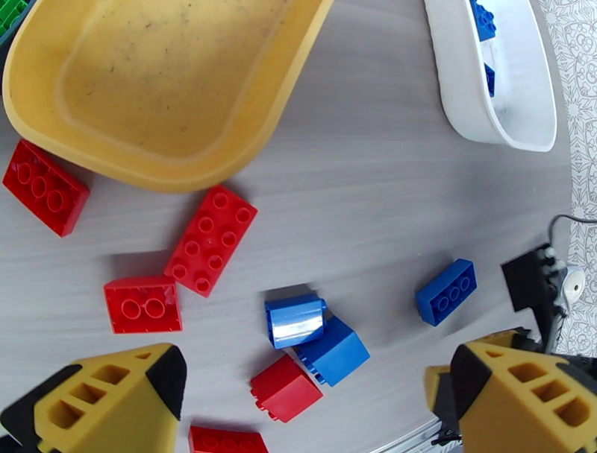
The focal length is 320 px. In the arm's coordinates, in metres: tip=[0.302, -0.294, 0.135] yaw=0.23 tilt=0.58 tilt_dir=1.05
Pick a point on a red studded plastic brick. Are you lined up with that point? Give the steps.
Red studded plastic brick: pixel (210, 241)
Where the gripper would land: (234, 279)
Offset right in the image ≈ -0.017 m
Offset up in the image ≈ 0.030 m
Image right, in the arm's axes = (cos(yaw), sin(yaw)) = (cos(0.23), sin(0.23)) = (0.974, 0.228)
Image up, in the arm's axes = (-sin(yaw), cos(yaw)) = (-0.228, 0.974)
Move = offset right × image right + offset up × image up = -0.017 × (0.974, 0.228) + 0.030 × (-0.228, 0.974) = (-0.023, 0.025) m
Goal = tip + move = (0.302, -0.294) + (-0.023, 0.025) = (0.279, -0.269) m
Length of the move = √((-0.023)² + 0.025²) = 0.034 m
Lined up (within 0.02 m)? 0.034 ≥ 0.02, so no
